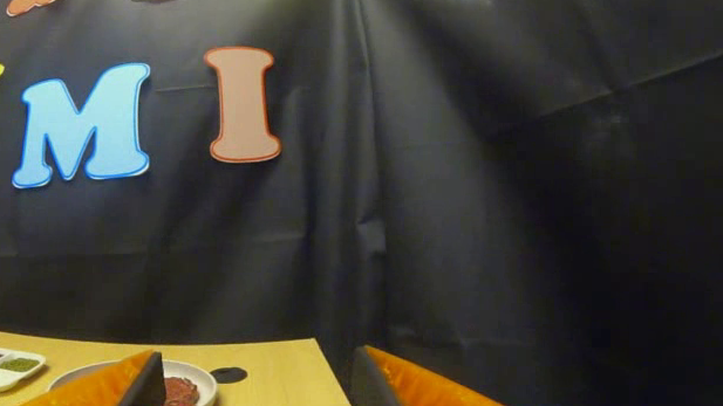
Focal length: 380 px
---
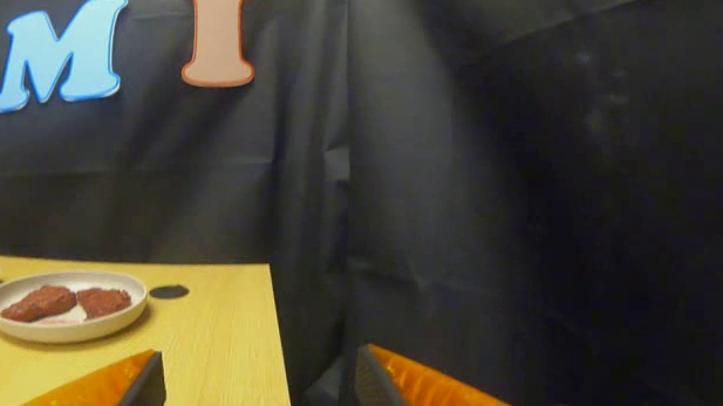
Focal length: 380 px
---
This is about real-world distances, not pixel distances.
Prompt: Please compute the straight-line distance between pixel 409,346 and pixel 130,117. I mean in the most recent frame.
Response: 0.736m

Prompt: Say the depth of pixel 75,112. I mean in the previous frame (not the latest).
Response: 0.645m

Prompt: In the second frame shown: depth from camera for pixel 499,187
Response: 0.506m

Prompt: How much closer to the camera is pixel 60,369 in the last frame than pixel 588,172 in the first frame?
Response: 0.230m

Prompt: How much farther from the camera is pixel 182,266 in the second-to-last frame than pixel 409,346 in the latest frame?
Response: 0.092m

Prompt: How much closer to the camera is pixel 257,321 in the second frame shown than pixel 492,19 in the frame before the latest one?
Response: 0.166m

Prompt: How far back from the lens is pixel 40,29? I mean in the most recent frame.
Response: 0.561m

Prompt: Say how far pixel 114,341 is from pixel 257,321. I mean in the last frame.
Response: 0.149m

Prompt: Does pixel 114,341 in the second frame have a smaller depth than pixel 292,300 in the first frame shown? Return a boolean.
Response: True

